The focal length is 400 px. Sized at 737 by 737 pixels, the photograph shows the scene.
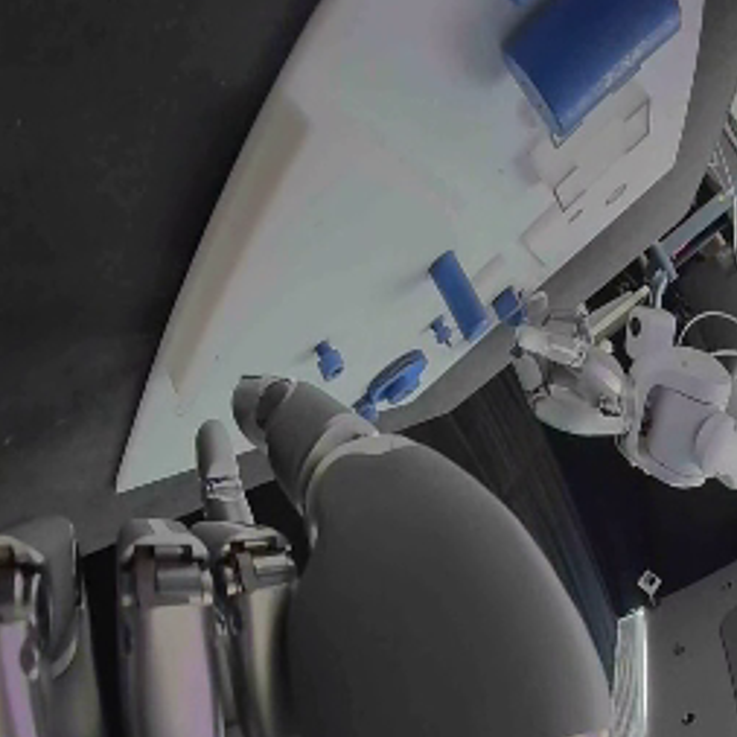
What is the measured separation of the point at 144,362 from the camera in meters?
0.16

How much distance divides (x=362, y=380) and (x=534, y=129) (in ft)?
0.67

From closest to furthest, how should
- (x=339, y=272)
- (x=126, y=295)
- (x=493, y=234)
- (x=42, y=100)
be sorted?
1. (x=42, y=100)
2. (x=126, y=295)
3. (x=339, y=272)
4. (x=493, y=234)

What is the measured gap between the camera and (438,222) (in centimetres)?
18.1

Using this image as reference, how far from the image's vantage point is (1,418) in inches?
4.43

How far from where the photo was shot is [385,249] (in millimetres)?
170

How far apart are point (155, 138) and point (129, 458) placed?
15.6 centimetres

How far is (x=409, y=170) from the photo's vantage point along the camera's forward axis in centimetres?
14.4

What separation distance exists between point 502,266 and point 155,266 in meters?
0.24

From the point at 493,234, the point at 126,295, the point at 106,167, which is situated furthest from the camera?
the point at 493,234

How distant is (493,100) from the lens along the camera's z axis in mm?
150

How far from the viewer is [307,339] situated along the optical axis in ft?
0.61

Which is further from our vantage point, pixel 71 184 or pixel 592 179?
pixel 592 179

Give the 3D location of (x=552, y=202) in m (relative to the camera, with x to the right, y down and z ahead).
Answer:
(0.130, -0.098, 0.263)

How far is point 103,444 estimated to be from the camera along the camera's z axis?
0.578ft

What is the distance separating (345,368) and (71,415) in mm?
185

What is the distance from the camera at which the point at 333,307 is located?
181mm

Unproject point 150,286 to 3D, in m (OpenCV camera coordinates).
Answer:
(-0.078, -0.027, 0.130)

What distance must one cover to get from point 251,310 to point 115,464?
134mm

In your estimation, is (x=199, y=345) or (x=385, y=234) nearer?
(x=199, y=345)

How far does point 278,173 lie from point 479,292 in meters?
0.23

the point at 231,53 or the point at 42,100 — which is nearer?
the point at 42,100

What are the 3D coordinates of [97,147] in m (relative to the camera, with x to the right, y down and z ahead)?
(-0.067, -0.050, 0.083)
